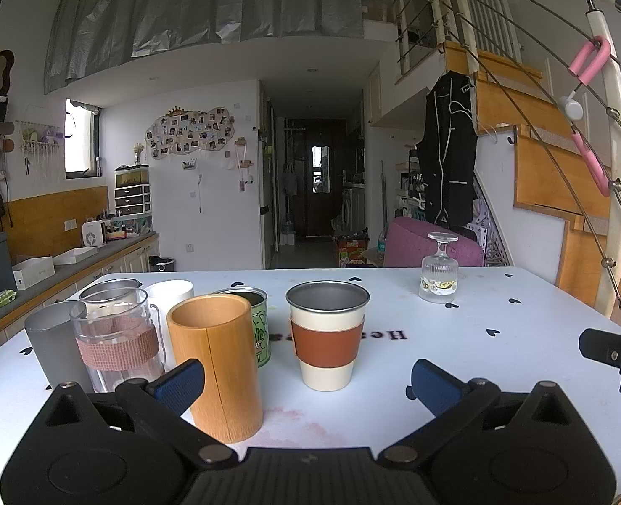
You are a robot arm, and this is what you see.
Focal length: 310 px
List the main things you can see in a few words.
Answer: Cups, a can, table, stairs, photo wall, counter, window
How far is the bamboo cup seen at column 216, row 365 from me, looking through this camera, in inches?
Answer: 8.4
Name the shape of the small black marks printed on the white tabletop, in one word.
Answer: Hearts
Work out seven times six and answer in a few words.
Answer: It is forty-two
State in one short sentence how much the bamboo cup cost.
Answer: I can't tell the cup's price from a photo.
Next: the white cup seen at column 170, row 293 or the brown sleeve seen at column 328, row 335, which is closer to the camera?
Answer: brown sleeve
